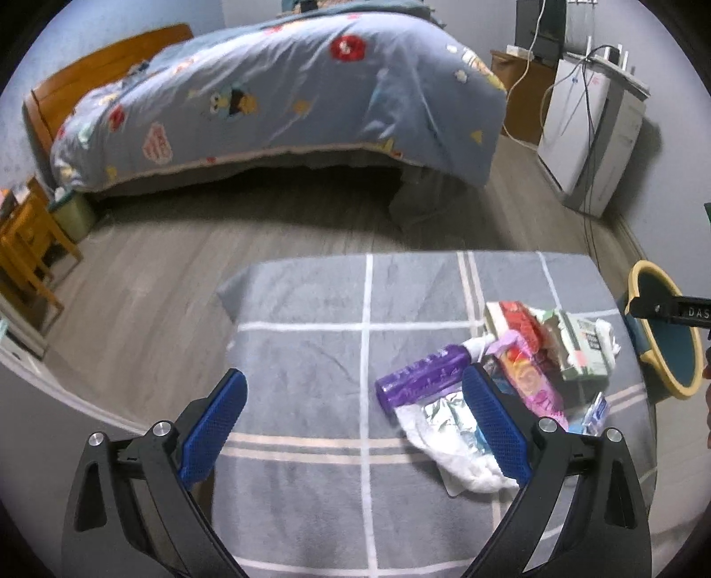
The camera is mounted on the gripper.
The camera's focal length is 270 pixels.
Let me know the depth of the spot at (283, 191). (Unit: cm) A rough figure will do.
82
What is the distance between the camera and the spot at (236, 130) in cm? A rough figure will do.
57
Is the spot at (436, 316) out past 40 centimetres from the camera?
No
